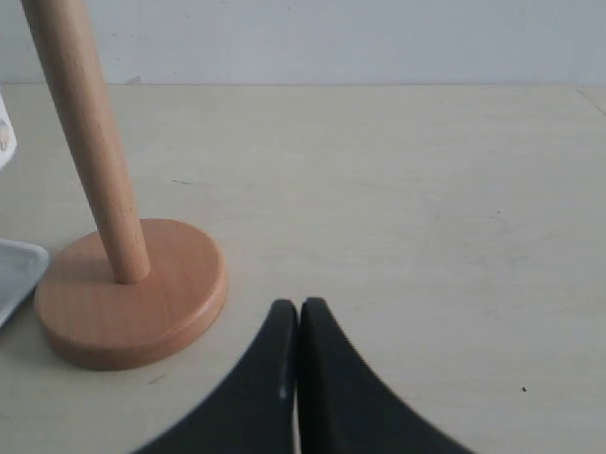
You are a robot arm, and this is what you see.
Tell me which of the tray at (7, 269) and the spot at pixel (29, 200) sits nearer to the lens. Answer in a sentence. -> Of the two, the tray at (7, 269) and the spot at pixel (29, 200), the one nearest the camera is the tray at (7, 269).
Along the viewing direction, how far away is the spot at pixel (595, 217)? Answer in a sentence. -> From the lens, the spot at pixel (595, 217) is about 42 cm away.
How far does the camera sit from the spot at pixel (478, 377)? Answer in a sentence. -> The spot at pixel (478, 377) lies at roughly 30 cm from the camera.
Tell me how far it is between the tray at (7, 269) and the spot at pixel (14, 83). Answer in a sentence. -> From the tray at (7, 269) to the spot at pixel (14, 83) it is 40 cm.
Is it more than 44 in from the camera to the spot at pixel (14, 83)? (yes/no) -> No.
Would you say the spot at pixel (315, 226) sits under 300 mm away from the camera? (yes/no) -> No.
